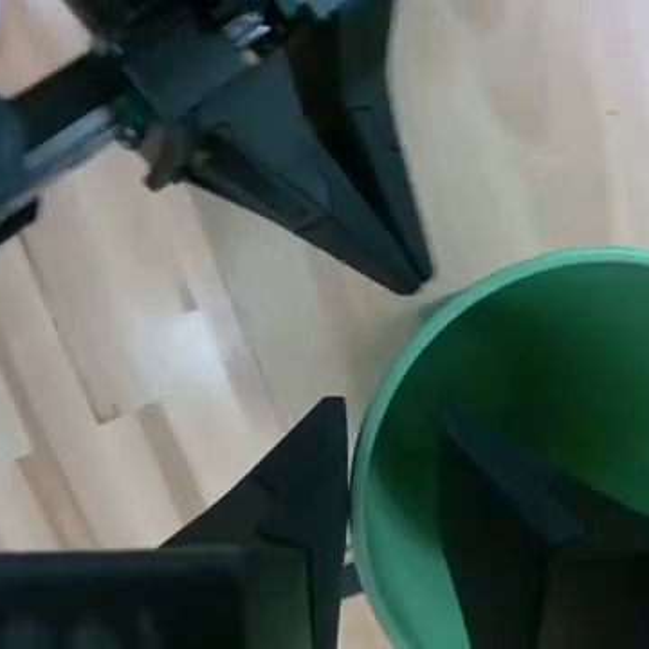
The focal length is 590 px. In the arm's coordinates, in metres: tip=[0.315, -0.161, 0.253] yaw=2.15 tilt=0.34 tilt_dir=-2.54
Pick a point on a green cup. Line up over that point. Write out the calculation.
Green cup: pixel (601, 350)
Going straight down, the gripper lands at: (372, 367)
Offset right in the image: about 0.053 m
Offset up in the image: about 0.011 m
Image right, in the arm's axes = (cos(yaw), sin(yaw)) = (cos(2.15), sin(2.15)) = (-0.547, 0.837)
Image up, in the arm's axes = (-sin(yaw), cos(yaw)) = (-0.837, -0.547)
Move = offset right * image right + offset up * image up = 0.053 * (-0.547, 0.837) + 0.011 * (-0.837, -0.547) = (-0.038, 0.038) m
Target = tip + move = (0.315, -0.161) + (-0.038, 0.038) = (0.277, -0.123) m
Length of the move = sqrt((-0.038)^2 + 0.038^2) = 0.054 m
Lined up before the move (within 0.02 m)? 0.054 >= 0.02, so no
